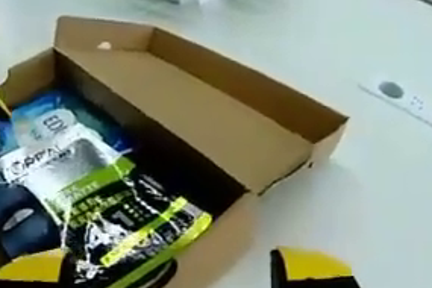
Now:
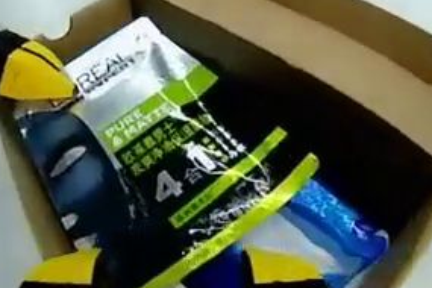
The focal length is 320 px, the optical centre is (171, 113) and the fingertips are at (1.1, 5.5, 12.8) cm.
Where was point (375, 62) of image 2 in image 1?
[246, 117]
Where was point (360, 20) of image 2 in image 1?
[243, 83]
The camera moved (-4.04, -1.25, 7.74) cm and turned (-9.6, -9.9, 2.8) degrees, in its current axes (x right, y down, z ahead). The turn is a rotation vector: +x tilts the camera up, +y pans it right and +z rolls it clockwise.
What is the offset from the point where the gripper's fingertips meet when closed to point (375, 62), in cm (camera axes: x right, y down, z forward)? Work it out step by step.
Same point in image 1: (246, 117)
Lens distortion: too large to triangulate
Depth ≈ 21.1 cm
Right of the camera ≈ 15.9 cm
Down from the camera ≈ -3.9 cm
From the fingertips = (right, down, depth) - fingertips = (15.9, -3.9, 21.1) - (1.1, 5.5, 12.8) = (14.8, -9.4, 8.3) cm
Between the fingers? no
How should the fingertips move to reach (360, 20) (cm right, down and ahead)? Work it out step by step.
Same point in image 1: (243, 83)
Lens distortion: too large to triangulate
Depth ≈ 24.8 cm
Right of the camera ≈ 17.3 cm
Down from the camera ≈ -8.5 cm
From the fingertips = (right, down, depth) - fingertips = (17.3, -8.5, 24.8) - (1.1, 5.5, 12.8) = (16.2, -14.0, 12.0) cm
Between the fingers? no
